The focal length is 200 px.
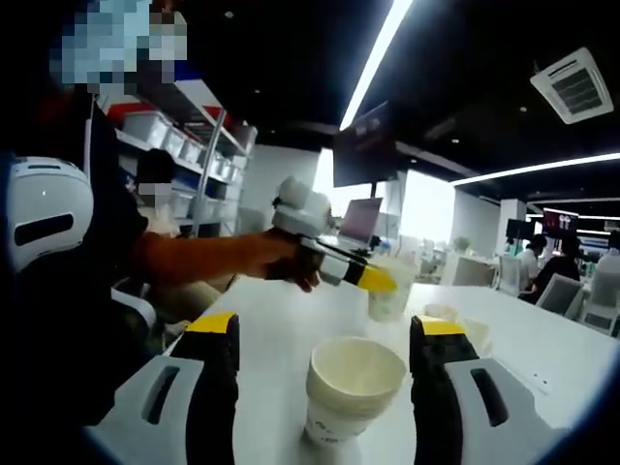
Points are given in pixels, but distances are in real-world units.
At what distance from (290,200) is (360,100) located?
268.6 centimetres

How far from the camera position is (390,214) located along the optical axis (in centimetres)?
513.4

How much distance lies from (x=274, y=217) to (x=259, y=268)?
7.9 centimetres

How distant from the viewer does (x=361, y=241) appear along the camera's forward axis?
3.117 feet

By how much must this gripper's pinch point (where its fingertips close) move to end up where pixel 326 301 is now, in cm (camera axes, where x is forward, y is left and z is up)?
(38.7, -0.1, -14.6)

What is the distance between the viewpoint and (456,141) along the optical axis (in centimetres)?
319.1

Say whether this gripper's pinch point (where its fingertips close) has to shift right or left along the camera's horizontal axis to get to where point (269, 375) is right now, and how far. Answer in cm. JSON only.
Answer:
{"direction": "left", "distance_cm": 8.0}

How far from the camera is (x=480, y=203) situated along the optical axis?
5.190m

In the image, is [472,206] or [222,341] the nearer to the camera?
[222,341]

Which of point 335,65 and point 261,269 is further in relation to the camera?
point 335,65

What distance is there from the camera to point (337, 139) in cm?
121.1

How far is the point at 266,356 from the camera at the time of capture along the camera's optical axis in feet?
0.826

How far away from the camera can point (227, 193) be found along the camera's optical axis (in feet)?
11.387

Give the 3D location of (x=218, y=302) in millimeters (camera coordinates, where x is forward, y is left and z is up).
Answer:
(373, 219, -163)

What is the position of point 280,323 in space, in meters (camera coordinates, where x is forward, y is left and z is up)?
(0.361, 0.081, -0.189)

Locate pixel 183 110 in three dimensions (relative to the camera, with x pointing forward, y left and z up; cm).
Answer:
(144.5, 136.8, 113.3)

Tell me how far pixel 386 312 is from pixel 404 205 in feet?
17.735

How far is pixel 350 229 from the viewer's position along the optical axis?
3.631 ft

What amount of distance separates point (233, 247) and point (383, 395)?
0.259 meters

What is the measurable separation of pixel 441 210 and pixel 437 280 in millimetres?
2324

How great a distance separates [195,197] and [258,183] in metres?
3.100

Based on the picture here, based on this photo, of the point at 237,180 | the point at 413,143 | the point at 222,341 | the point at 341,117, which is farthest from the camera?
the point at 413,143

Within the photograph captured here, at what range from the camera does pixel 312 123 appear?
12.551ft

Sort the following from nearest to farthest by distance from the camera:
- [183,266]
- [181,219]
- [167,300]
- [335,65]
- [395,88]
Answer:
[183,266] → [167,300] → [181,219] → [335,65] → [395,88]

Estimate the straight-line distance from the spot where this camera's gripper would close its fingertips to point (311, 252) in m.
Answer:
0.127

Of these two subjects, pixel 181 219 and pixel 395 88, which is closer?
pixel 181 219

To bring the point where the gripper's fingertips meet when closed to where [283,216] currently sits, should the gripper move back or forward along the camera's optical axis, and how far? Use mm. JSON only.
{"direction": "forward", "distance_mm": 135}
